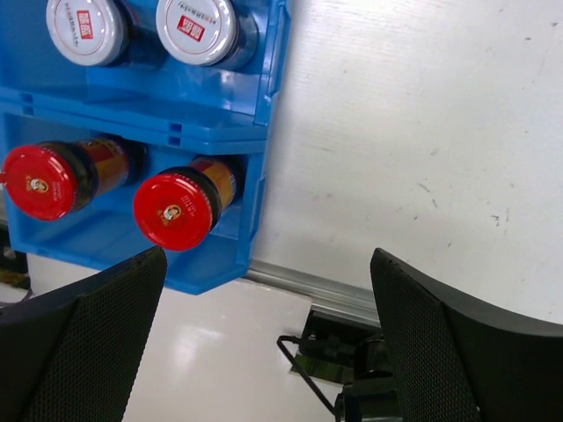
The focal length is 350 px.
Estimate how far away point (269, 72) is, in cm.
30.5
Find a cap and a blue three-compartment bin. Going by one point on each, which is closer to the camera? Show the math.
Cap: at (86, 28), depth ≈ 27.4 cm
Blue three-compartment bin: at (186, 110), depth ≈ 33.4 cm
Comparison: 27.4 < 33.4
Closer to the camera: cap
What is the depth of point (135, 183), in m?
0.42
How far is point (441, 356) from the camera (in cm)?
8.3
